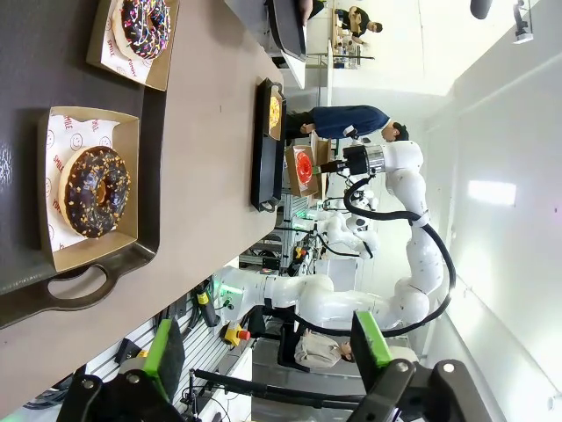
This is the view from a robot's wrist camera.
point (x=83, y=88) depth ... 28 cm
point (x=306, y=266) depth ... 312 cm
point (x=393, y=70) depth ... 392 cm
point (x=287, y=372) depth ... 401 cm
